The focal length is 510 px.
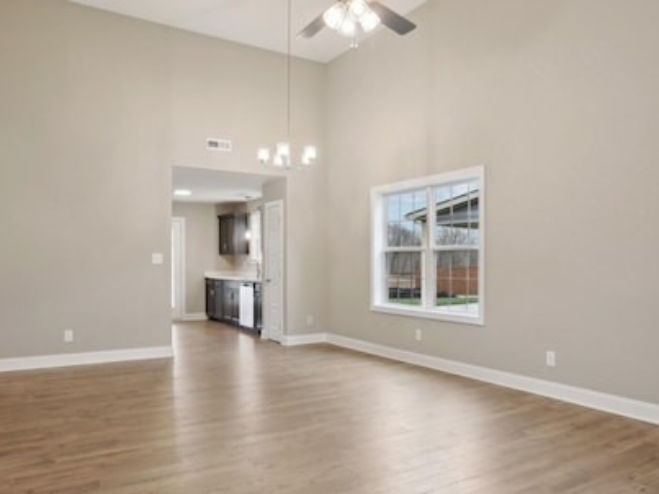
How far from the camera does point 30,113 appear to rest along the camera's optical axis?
5.75 meters

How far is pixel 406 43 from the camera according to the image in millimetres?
6248

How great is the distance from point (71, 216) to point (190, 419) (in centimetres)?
333

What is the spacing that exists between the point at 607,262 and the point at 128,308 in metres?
5.22

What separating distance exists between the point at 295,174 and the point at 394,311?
2.54 metres

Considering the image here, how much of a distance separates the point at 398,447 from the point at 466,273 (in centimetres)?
268

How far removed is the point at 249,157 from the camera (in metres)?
7.10

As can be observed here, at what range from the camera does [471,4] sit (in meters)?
5.33

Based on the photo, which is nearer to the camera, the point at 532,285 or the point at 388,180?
the point at 532,285

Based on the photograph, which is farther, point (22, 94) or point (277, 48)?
point (277, 48)

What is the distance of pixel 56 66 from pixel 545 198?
547 cm

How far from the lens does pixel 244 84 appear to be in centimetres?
709

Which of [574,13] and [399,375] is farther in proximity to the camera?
[399,375]

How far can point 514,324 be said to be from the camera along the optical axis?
15.6ft

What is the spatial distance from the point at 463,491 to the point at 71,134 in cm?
562

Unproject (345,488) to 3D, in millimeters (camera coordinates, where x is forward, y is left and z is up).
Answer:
(2603, -86, -1271)

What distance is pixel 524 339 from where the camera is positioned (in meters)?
4.67

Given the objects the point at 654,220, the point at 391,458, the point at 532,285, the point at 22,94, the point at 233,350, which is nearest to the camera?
the point at 391,458

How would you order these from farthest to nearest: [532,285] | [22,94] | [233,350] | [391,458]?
[233,350] → [22,94] → [532,285] → [391,458]

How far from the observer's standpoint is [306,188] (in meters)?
7.51

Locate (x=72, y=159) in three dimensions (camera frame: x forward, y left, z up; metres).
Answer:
(5.95, 2.97, 1.00)

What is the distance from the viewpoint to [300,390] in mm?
4713

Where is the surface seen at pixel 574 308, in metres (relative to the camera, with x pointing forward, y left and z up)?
(4.27, -2.09, -0.53)
